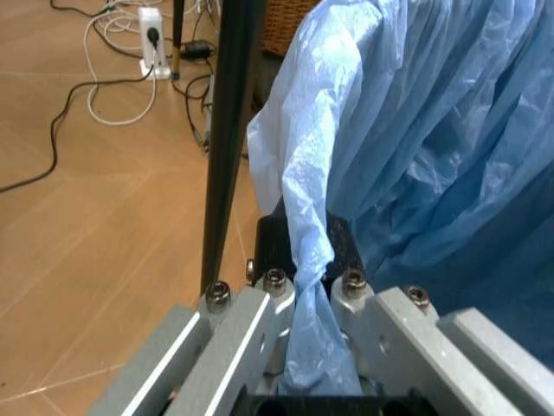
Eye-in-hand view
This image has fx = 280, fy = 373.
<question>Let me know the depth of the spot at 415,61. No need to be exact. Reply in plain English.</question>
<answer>Looking through the camera, the spot at 415,61 is about 138 millimeters away.</answer>
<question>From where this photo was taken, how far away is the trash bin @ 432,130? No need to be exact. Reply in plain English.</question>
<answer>The camera's distance to the trash bin @ 432,130 comes out to 164 millimeters.</answer>
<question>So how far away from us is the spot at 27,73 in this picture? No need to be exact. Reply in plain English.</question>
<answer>From the lens, the spot at 27,73 is about 872 millimeters away.</answer>
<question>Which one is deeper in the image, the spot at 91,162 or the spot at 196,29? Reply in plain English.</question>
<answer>Between the spot at 196,29 and the spot at 91,162, the one lying at greater depth is the spot at 196,29.</answer>
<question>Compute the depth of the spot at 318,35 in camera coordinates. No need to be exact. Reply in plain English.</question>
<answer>From the lens, the spot at 318,35 is about 101 millimeters away.</answer>
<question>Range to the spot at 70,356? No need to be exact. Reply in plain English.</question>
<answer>Measured from the camera, the spot at 70,356 is 497 millimeters away.</answer>
